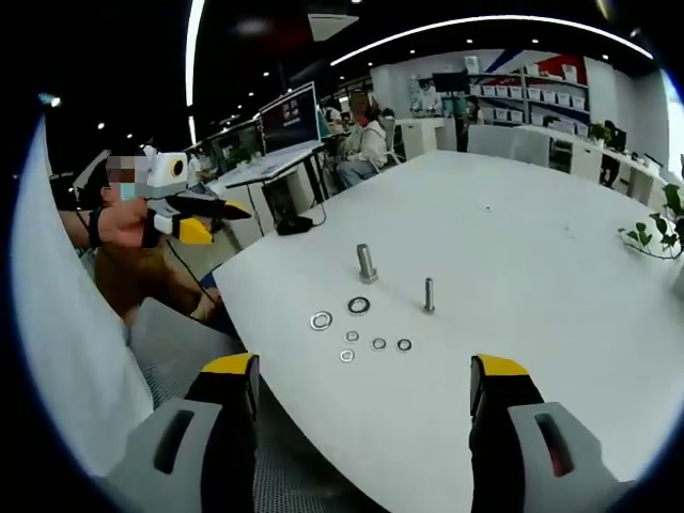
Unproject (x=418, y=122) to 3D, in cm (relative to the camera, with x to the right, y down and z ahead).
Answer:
(91.4, -184.4, 253.9)

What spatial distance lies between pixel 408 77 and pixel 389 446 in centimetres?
474.4

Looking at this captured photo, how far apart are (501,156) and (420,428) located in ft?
3.734

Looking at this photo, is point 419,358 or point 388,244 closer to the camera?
point 419,358

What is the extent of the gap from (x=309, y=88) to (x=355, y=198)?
1.423ft

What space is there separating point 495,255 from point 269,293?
0.435 m

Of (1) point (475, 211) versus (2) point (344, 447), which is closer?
(2) point (344, 447)

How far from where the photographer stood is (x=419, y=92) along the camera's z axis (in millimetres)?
3147

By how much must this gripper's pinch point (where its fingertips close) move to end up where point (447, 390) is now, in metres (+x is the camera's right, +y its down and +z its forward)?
(0.106, 0.086, 0.084)

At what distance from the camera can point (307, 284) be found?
0.419 meters

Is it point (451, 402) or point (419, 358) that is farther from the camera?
point (419, 358)

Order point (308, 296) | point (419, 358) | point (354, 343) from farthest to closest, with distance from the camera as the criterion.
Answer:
point (308, 296)
point (354, 343)
point (419, 358)

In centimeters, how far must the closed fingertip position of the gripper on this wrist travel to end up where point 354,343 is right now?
17.7

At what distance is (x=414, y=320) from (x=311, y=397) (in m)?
0.173

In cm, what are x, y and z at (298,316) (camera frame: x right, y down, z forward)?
(-8.4, 9.3, 35.9)

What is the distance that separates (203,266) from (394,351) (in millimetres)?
2816

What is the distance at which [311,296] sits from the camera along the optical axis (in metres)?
0.390

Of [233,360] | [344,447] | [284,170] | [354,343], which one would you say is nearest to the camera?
[233,360]

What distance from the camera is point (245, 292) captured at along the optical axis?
0.443 metres

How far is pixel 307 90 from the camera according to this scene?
61.5cm

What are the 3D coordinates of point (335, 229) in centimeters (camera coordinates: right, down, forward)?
(-3.8, -7.8, 56.9)

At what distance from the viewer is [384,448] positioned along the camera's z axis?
0.175 meters

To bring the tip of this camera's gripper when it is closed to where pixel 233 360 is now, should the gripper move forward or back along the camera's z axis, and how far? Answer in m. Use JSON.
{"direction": "back", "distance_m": 0.048}

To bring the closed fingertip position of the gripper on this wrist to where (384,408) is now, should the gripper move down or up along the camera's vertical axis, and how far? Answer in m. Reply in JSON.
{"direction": "down", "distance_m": 0.104}

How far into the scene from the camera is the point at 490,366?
6.9 cm

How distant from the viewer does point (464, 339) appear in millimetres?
255

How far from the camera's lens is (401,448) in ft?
0.559
